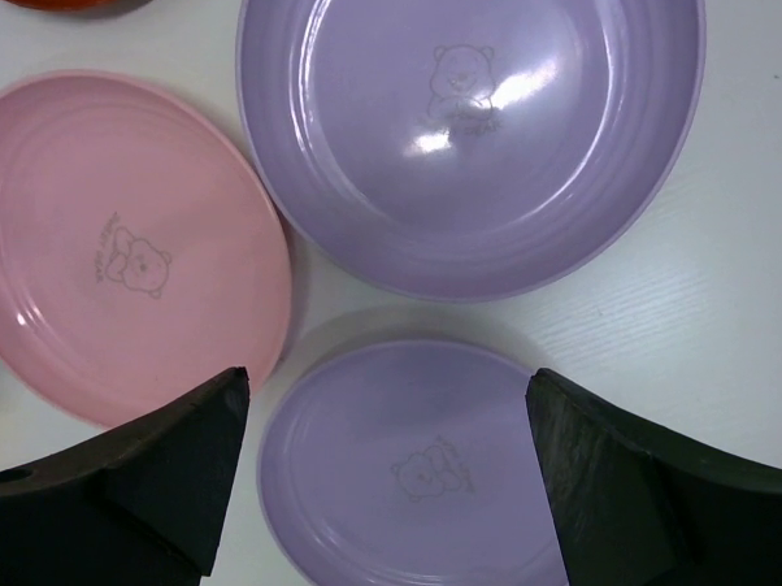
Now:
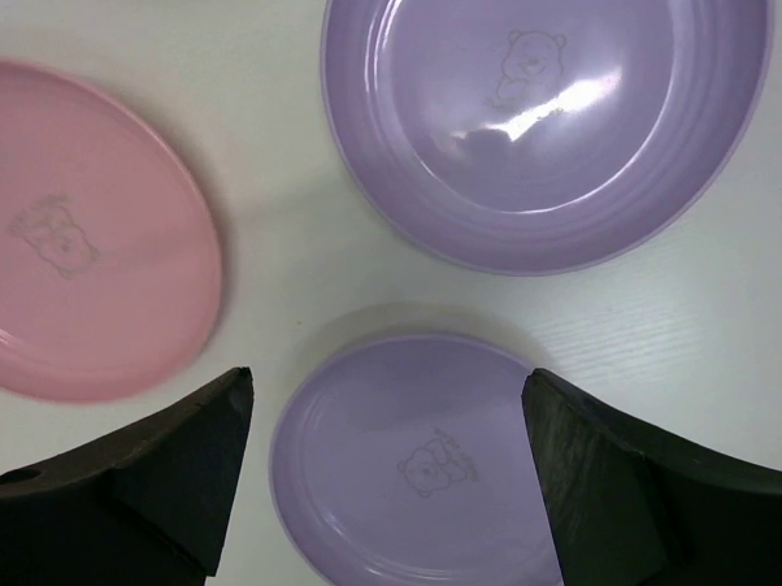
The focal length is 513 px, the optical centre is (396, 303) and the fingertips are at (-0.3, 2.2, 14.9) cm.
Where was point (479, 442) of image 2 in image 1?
[474, 450]
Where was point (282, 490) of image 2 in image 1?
[272, 500]
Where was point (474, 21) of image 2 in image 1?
[395, 40]
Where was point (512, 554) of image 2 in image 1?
[512, 558]
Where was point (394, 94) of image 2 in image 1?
[324, 127]
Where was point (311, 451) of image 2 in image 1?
[299, 464]
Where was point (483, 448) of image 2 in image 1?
[479, 456]
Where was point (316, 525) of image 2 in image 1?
[308, 535]
